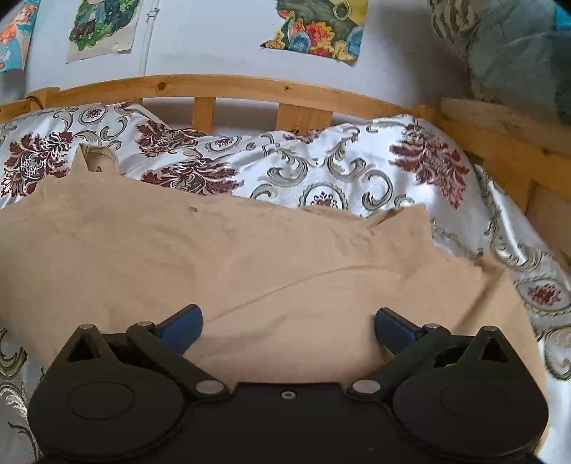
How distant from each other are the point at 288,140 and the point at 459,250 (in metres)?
0.365

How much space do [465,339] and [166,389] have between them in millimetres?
94

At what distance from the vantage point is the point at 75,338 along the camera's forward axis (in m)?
0.063

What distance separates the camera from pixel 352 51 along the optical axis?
0.502m

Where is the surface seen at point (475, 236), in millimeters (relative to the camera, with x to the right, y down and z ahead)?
(237, -11, 282)

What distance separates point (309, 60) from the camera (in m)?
0.515

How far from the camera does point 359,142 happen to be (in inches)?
16.11

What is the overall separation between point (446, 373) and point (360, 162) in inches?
14.10

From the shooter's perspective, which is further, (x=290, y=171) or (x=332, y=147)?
(x=332, y=147)

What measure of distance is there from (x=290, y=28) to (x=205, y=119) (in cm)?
30.3

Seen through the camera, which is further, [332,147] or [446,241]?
[332,147]

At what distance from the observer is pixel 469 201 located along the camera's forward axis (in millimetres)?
326

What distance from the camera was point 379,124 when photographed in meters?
0.447

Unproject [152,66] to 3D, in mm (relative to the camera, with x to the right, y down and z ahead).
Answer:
(-343, -445, 487)

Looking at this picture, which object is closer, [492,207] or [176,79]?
[492,207]

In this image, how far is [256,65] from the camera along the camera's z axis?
0.515 metres

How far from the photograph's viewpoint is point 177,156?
1.334ft
